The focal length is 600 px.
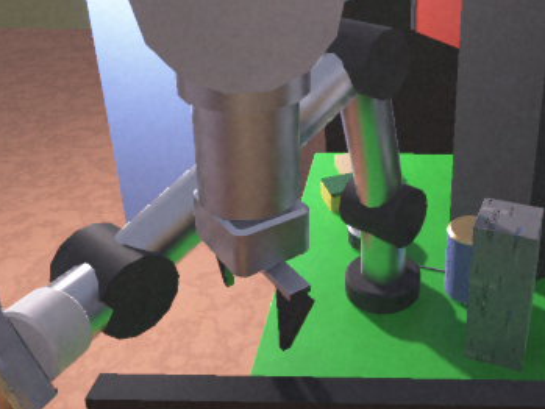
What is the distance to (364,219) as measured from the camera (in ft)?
2.67

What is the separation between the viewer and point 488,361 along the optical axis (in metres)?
0.77

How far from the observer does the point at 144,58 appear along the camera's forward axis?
7.571 ft

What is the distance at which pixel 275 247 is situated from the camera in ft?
1.32

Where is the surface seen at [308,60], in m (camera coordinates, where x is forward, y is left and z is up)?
(0.313, -0.019, 0.076)

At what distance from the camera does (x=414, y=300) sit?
87.3 cm

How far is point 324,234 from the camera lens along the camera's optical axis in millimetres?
1052

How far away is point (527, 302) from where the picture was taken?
69.3 cm

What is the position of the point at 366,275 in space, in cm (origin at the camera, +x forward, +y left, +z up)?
(87.6, -13.6, -10.2)

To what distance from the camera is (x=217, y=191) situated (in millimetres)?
385

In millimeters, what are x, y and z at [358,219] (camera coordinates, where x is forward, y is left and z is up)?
(824, -118, -21)

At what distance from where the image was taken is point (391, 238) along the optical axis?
792 millimetres
